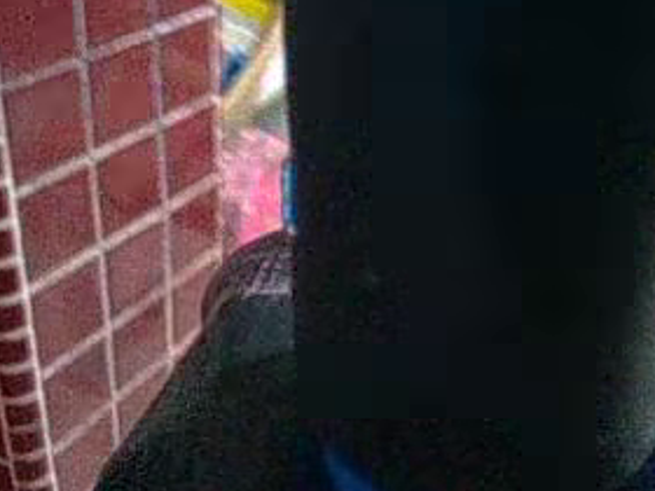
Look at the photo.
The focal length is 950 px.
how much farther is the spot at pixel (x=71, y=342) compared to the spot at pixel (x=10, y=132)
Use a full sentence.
Seen from the camera, the spot at pixel (x=71, y=342) lies further off than the spot at pixel (x=10, y=132) by about 77 millimeters.
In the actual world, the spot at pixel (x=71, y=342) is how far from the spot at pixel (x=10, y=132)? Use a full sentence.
Taking depth into account, the spot at pixel (x=71, y=342) and the spot at pixel (x=10, y=132) are 123 millimeters apart.
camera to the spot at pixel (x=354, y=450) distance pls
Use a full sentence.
Measured from the camera, the spot at pixel (x=354, y=450) is 61 millimeters away.
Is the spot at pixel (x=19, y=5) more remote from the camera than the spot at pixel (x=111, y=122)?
No
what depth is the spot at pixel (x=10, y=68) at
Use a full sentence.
Looking through the camera, the spot at pixel (x=10, y=68) is about 390 millimeters away.
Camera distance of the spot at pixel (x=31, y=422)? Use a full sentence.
The distance between the camera and the spot at pixel (x=31, y=422) comes out to 477 millimeters.
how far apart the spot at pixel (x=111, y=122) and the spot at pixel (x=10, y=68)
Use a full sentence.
The Euclidean distance from the spot at pixel (x=111, y=122) to the spot at pixel (x=10, y=68) measures 69 millimeters.
